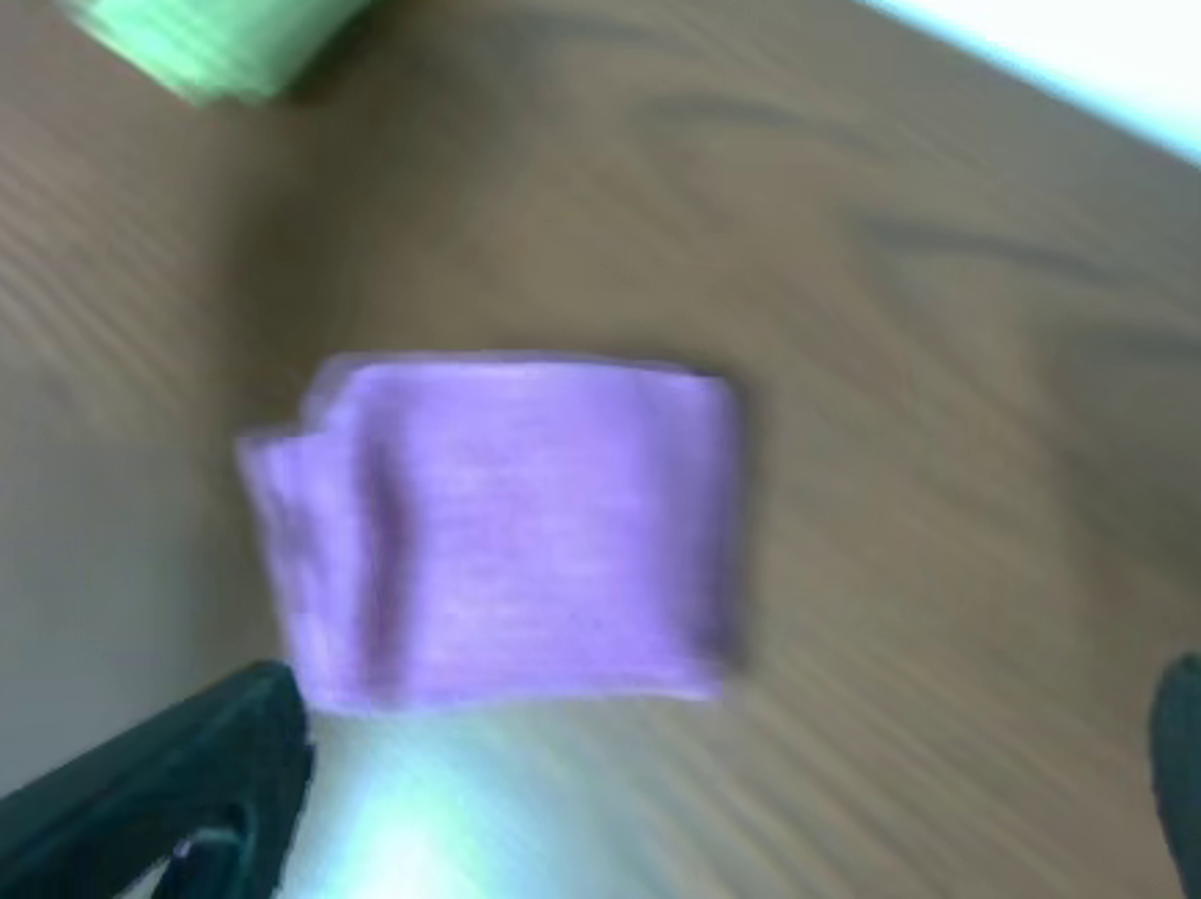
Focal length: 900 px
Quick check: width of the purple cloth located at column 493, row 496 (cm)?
11.8 cm
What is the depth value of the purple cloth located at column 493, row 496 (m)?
0.311 m, roughly.
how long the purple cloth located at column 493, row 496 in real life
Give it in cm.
18.5 cm, roughly.
